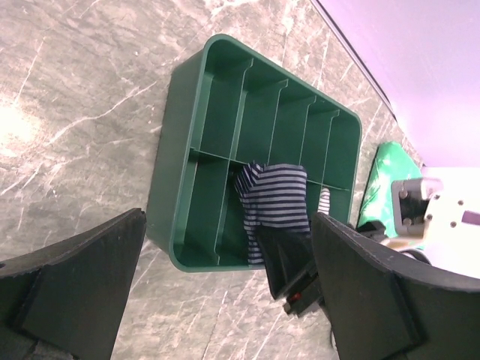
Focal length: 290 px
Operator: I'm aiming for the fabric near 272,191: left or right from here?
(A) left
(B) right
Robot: B
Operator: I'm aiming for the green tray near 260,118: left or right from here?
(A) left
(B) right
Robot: B
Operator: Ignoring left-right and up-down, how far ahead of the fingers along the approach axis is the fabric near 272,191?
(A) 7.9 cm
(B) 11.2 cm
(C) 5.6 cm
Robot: B
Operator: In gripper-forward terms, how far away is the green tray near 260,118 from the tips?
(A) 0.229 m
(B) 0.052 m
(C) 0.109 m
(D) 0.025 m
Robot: A
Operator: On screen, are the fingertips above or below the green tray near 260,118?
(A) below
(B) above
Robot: A
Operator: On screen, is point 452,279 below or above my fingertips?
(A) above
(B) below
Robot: B
